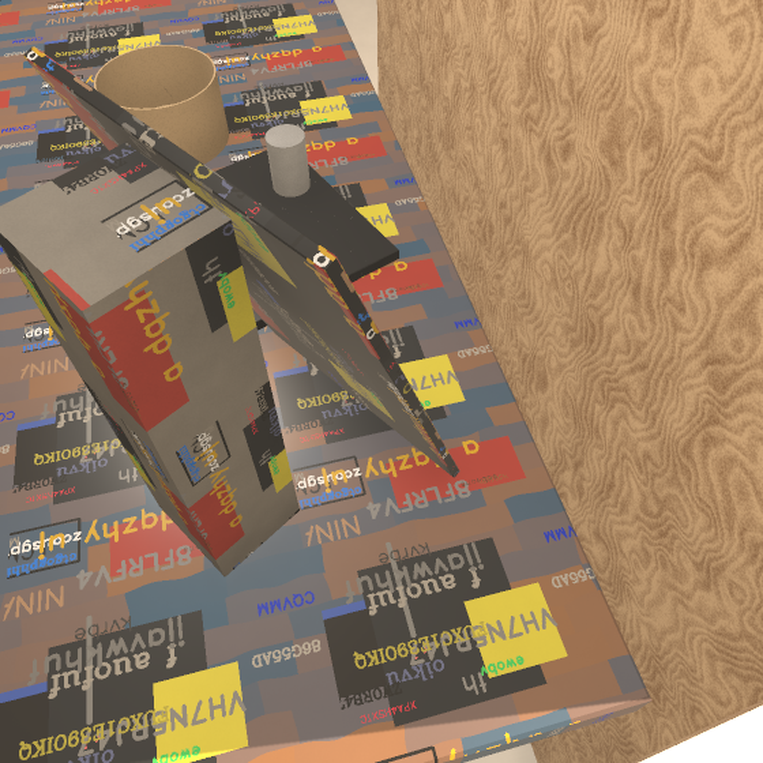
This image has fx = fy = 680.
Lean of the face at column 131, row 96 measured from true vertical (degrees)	0
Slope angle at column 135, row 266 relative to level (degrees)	0
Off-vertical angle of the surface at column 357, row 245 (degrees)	90
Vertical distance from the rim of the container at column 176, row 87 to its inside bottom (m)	0.05
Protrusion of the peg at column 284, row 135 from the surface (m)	0.04
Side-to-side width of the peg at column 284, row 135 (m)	0.03
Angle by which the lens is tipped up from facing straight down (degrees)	36
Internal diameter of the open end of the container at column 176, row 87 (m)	0.09
